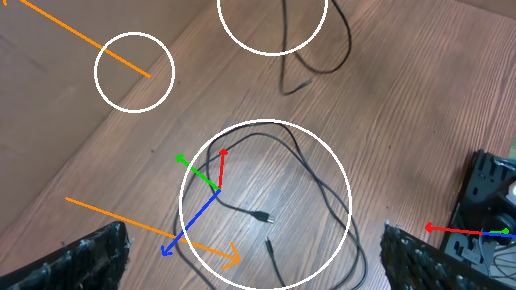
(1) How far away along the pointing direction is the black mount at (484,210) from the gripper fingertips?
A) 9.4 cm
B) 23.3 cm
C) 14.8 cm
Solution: B
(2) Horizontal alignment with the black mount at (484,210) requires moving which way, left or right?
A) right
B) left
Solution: A
